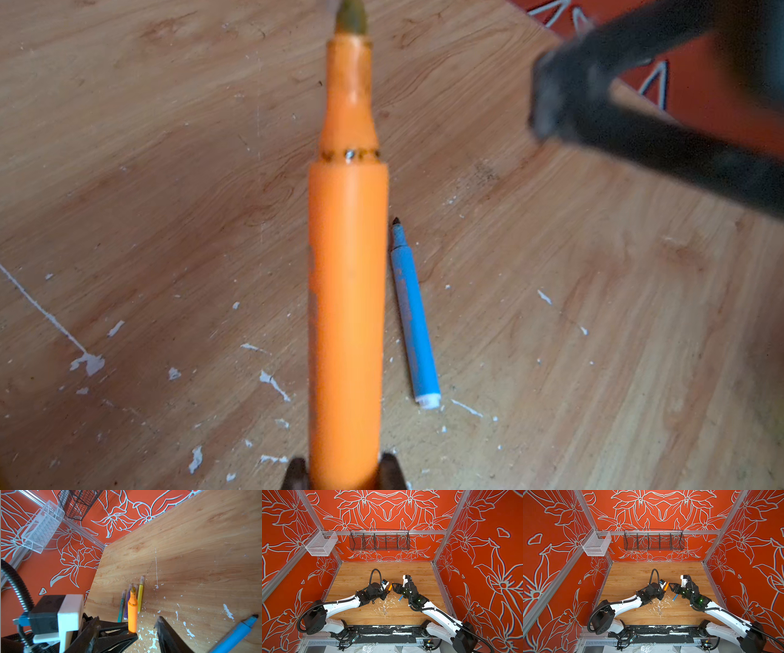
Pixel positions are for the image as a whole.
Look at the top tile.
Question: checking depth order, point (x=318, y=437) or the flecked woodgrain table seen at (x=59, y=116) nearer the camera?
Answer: Point (x=318, y=437).

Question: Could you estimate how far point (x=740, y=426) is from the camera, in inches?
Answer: About 12.3 inches.

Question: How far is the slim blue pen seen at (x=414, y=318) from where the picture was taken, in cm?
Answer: About 26.4 centimeters.

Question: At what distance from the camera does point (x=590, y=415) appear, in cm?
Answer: About 28.4 centimeters.

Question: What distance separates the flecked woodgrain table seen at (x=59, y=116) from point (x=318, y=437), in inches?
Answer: About 12.7 inches.

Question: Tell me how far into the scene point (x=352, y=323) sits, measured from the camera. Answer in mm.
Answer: About 75 millimeters.

